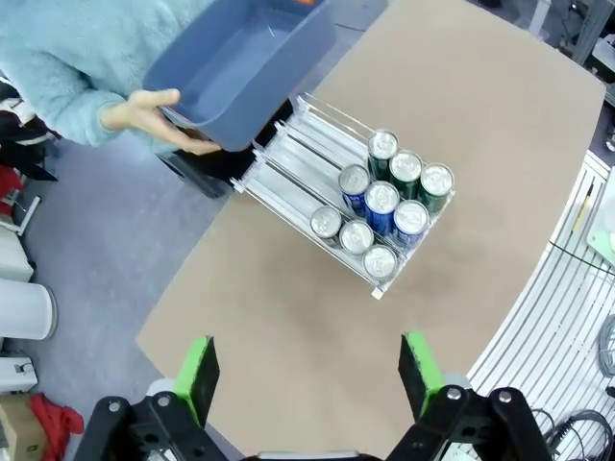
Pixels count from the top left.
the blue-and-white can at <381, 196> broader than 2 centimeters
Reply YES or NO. YES.
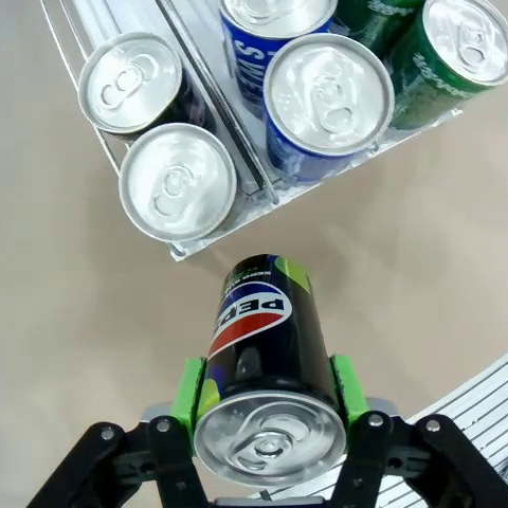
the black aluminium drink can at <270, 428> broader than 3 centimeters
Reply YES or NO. YES.
